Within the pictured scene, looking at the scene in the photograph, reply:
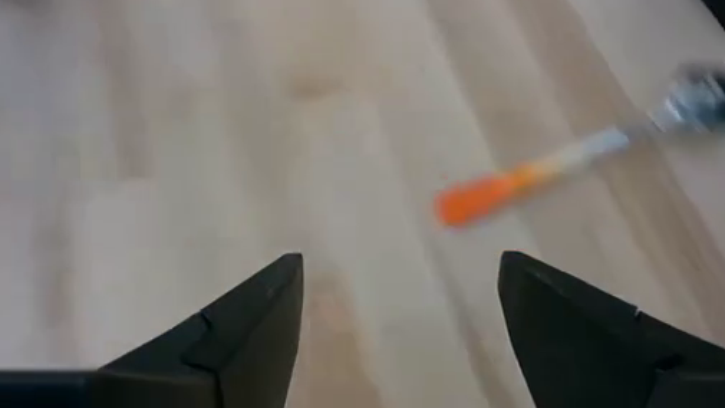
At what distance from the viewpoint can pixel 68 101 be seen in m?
0.279

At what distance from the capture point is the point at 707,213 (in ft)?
0.719

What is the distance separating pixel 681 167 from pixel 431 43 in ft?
0.468

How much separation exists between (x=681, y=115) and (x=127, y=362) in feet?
0.876

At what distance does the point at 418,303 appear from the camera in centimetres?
22.3

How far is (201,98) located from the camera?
269 mm

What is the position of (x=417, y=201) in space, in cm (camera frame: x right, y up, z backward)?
(2.8, 0.1, -23.7)

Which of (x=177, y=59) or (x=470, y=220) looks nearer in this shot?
(x=470, y=220)

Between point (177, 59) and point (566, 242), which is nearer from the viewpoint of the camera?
point (566, 242)

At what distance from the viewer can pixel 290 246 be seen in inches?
9.35

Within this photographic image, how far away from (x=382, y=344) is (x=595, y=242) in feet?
0.367

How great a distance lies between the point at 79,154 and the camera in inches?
10.51

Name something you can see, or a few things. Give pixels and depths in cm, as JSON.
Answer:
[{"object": "spoon", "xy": [572, 155], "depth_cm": 23.4}]

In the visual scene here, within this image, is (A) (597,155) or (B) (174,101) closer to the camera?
(A) (597,155)

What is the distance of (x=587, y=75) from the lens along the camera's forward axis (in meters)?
0.246

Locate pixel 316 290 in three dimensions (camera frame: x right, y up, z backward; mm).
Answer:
(-23, -42, -230)

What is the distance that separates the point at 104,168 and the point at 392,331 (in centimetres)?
18.5

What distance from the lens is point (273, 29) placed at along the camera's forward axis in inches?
10.93
